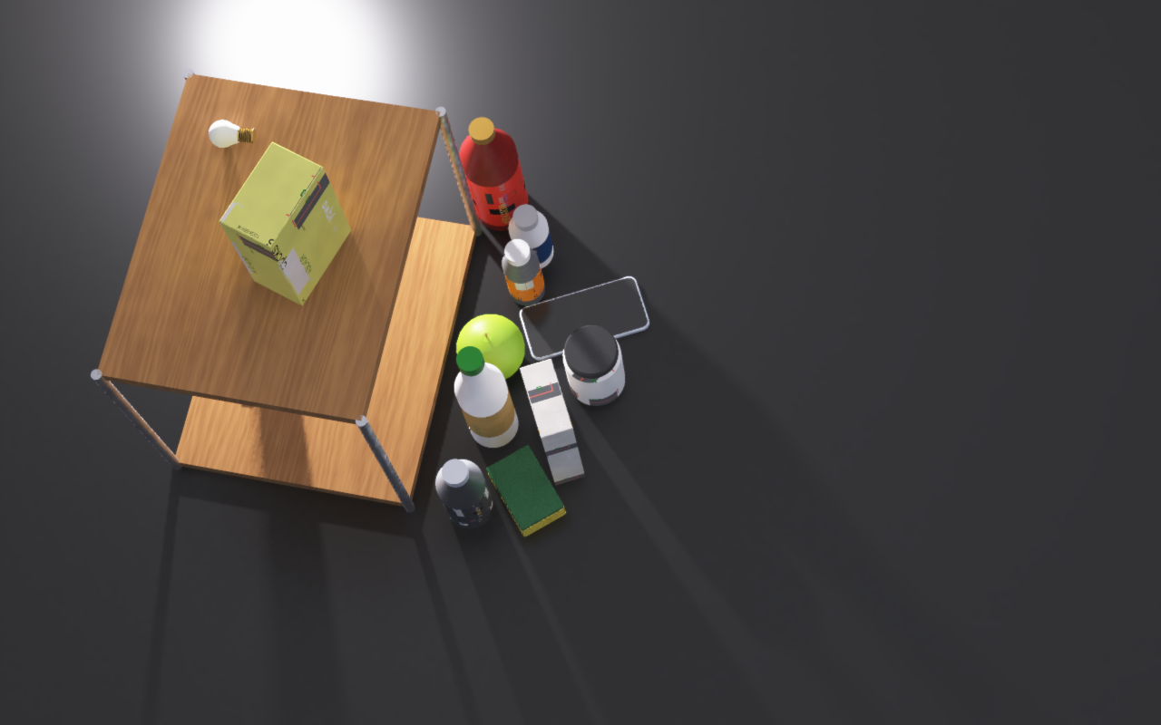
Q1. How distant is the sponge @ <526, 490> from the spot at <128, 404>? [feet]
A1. Estimated: 1.6 feet.

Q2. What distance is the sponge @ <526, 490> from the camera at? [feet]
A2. Around 7.8 feet.

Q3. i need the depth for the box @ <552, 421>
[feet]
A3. About 7.4 feet.

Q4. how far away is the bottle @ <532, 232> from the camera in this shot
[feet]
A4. Somewhere near 8.0 feet.

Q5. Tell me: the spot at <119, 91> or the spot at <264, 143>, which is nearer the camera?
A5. The spot at <264, 143>.

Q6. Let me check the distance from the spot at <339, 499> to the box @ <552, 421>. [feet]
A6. The distance is about 1.1 feet.

